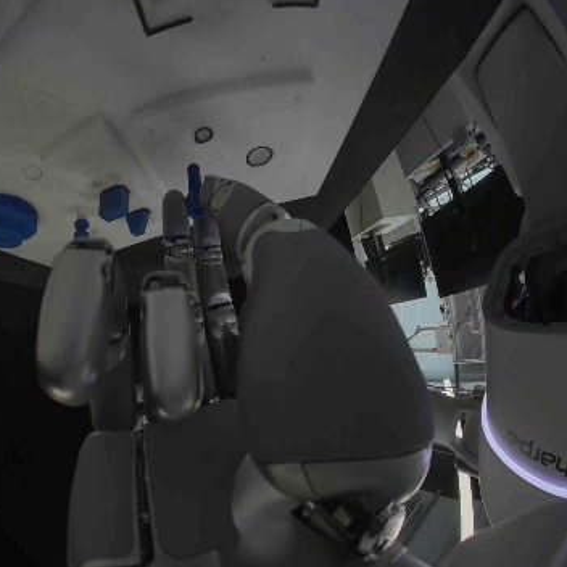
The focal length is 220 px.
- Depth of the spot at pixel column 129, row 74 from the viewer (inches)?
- ~3 inches
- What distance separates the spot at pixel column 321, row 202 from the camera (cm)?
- ~31 centimeters
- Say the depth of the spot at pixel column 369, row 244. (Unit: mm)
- ~1626 millimeters
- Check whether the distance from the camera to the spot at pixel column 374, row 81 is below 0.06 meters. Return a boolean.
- false
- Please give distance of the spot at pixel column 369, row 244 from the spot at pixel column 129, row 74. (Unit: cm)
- ~174 centimeters
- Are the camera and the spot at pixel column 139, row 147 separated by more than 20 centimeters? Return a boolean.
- false
